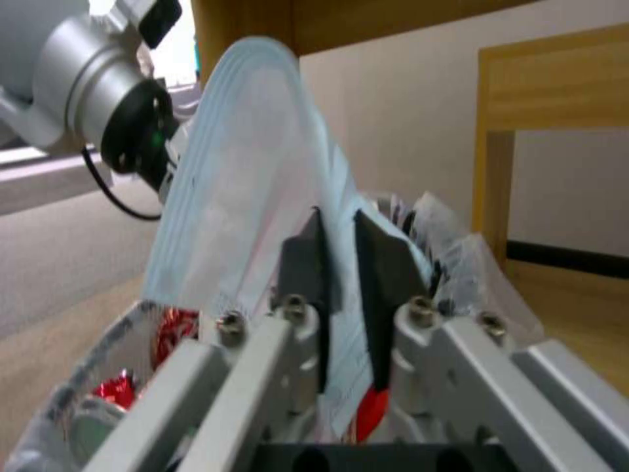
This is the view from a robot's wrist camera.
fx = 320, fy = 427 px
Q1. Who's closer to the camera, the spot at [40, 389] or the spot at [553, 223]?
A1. spot at [40, 389]

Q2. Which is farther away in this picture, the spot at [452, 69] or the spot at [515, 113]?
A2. spot at [452, 69]

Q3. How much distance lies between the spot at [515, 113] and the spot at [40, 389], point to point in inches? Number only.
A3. 43.3

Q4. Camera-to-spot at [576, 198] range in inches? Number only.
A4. 37.5

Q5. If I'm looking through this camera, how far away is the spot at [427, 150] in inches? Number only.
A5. 45.4

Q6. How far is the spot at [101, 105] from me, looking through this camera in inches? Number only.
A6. 8.7

